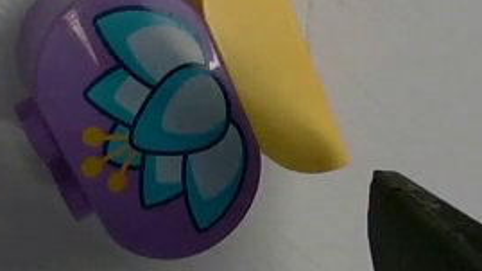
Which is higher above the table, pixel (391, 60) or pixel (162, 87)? pixel (162, 87)
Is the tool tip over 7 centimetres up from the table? no
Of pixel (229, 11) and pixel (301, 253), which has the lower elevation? pixel (301, 253)
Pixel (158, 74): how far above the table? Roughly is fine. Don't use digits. three centimetres
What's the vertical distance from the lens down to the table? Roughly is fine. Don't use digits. seventeen centimetres
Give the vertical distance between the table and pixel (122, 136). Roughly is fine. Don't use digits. three centimetres
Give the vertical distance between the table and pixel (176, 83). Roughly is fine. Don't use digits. three centimetres
